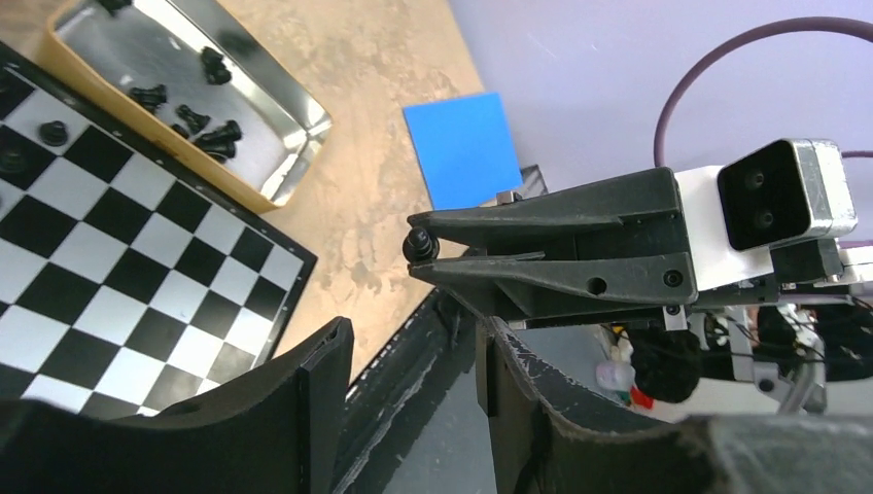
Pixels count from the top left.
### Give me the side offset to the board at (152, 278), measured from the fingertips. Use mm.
207 mm to the left

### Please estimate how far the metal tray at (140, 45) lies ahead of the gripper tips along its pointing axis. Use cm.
27 cm

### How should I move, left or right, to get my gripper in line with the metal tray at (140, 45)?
left

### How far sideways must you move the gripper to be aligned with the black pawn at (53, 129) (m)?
0.25 m to the left

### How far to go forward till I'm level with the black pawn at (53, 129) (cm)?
17 cm

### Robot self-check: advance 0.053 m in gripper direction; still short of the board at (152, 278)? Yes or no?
yes

